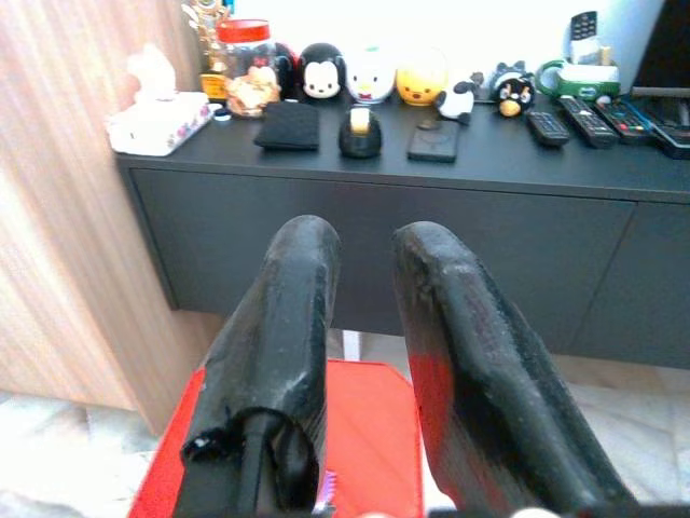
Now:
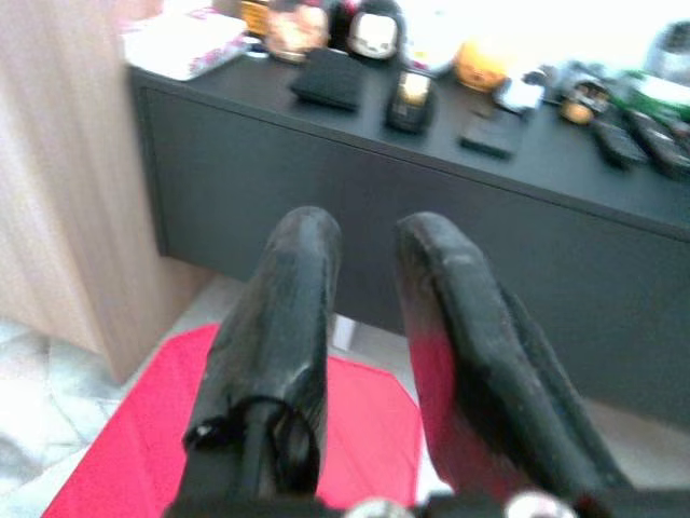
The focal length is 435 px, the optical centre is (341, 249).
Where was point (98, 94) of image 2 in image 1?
[94, 182]
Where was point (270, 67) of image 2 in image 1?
[234, 127]
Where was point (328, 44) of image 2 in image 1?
[280, 96]
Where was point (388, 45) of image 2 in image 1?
[334, 85]
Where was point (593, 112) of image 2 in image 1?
[520, 105]
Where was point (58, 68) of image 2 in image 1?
[60, 169]
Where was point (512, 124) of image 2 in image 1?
[453, 130]
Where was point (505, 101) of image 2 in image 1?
[443, 112]
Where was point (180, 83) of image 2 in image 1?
[161, 158]
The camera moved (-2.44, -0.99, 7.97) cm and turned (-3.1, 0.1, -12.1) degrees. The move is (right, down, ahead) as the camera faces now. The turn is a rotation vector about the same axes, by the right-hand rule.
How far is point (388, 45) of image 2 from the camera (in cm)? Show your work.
Match in image 1: (334, 85)
Lens distortion: small
Corrected for the turn = (334, 85) rotated by (3.1, -0.1, 12.1) degrees = (371, 60)
Disparity in x = 371 - 388 = -17 px
Pixels from centre = 371 - 341 = 30 px
Depth = (focal length * move right - pixels from centre * move ahead) / disparity = (435 * (-2.44) - 30 * 7.97) / (-17) = (-1061.4 - 239.1) / (-17) = -1300.5 / (-17) = 76.5 cm
